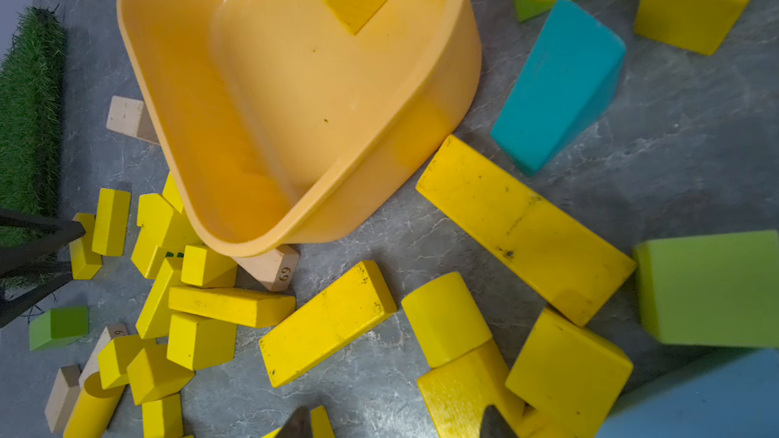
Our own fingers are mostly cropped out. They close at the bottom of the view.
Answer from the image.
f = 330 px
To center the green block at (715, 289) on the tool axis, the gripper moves 9.3 centimetres to the right and 3.4 centimetres up.
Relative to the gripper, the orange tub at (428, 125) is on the right.
